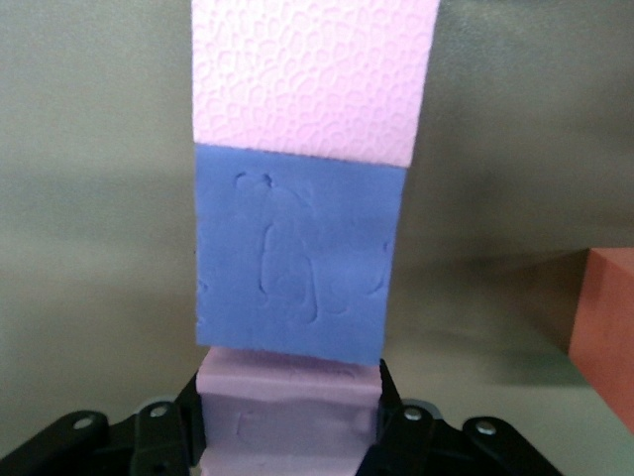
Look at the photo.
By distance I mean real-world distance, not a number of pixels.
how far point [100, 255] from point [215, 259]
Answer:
10.5 centimetres.
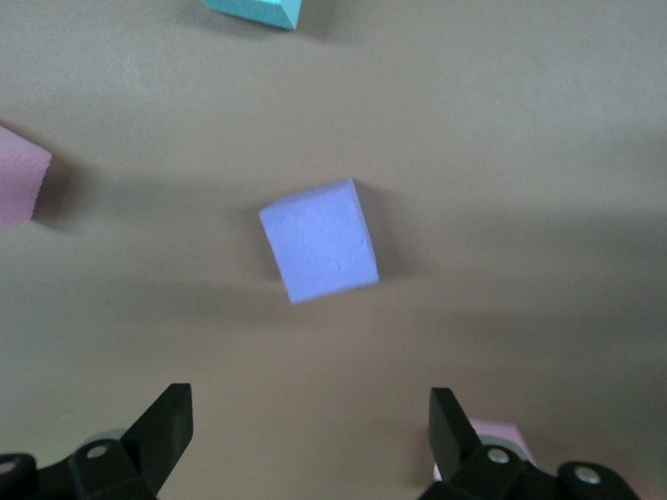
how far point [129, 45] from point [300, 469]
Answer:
37.0 centimetres.
